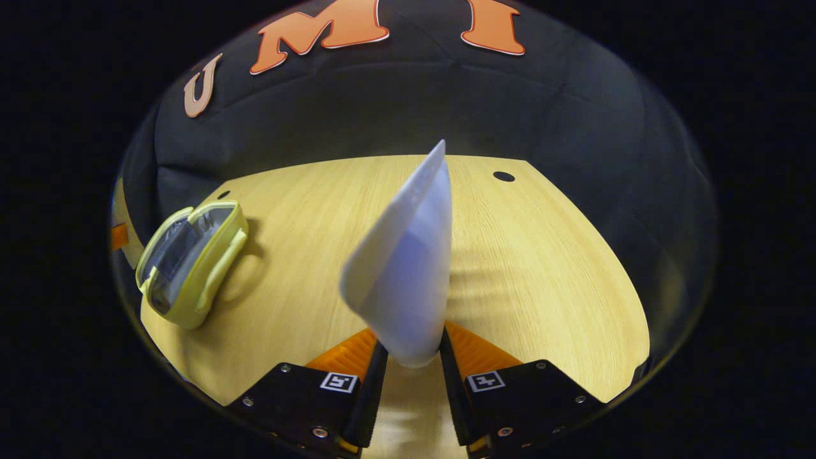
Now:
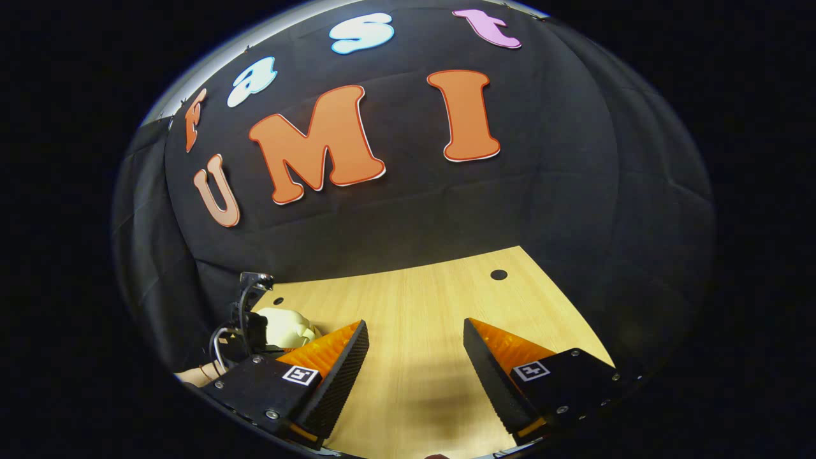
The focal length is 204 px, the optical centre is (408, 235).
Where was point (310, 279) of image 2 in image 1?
[266, 170]
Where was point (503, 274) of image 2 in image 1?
[511, 177]
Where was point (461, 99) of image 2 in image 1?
out of view
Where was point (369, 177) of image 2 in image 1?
[367, 40]
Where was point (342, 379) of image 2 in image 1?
on the gripper
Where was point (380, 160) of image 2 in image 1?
[385, 28]
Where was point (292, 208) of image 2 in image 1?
[266, 75]
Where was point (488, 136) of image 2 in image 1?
[513, 38]
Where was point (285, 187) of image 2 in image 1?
[268, 57]
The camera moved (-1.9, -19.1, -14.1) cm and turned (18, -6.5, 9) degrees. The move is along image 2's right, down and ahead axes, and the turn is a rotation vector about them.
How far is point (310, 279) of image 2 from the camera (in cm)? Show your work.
Same point in image 1: (266, 170)
Lens distortion: too large to triangulate
Estimated depth ≈ 73.0 cm
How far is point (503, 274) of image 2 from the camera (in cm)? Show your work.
Same point in image 1: (511, 177)
Lens distortion: too large to triangulate
Estimated depth ≈ 57.0 cm
